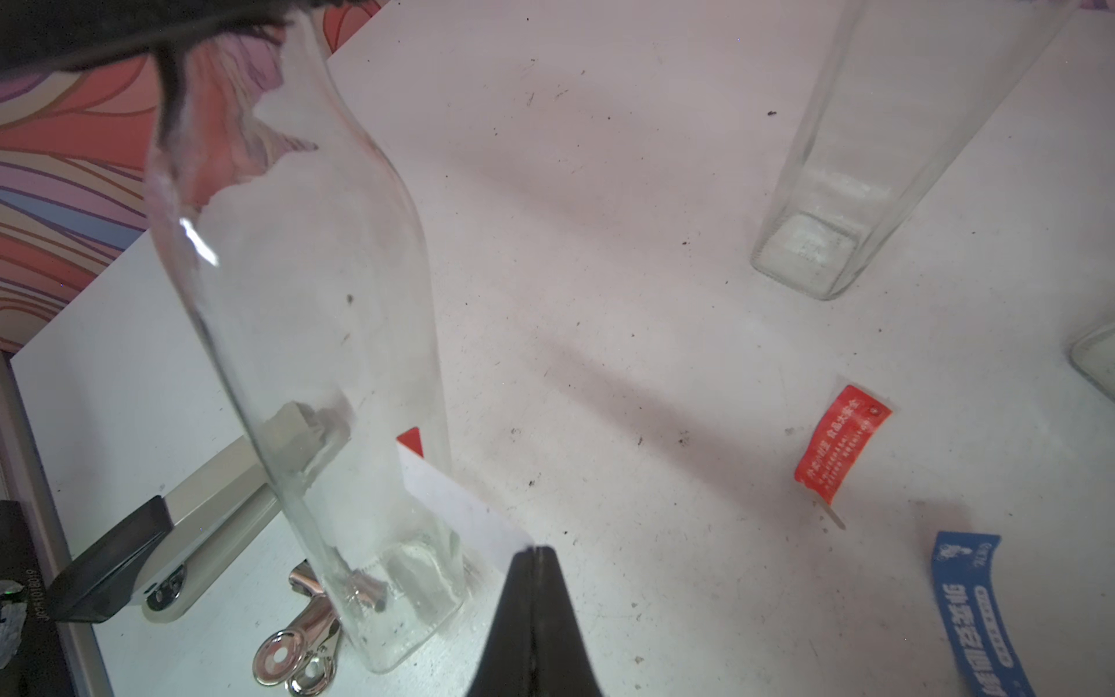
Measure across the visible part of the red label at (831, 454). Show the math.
Actual size ≈ 5.5 cm
Edges: (810, 489), (869, 395)
Size in the image = √((869 − 810)² + (489 − 395)²) = 111 px
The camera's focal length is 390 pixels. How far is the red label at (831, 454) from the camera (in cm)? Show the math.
Depth = focal length × actual size ÷ size in the image = 390 × 5.5 ÷ 111 = 19.3 cm
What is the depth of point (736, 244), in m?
0.260
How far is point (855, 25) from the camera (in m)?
0.145
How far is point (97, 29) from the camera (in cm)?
5.8
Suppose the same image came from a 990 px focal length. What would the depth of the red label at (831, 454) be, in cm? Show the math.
Depth = focal length × actual size ÷ size in the image = 990 × 5.5 ÷ 111 = 49.1 cm
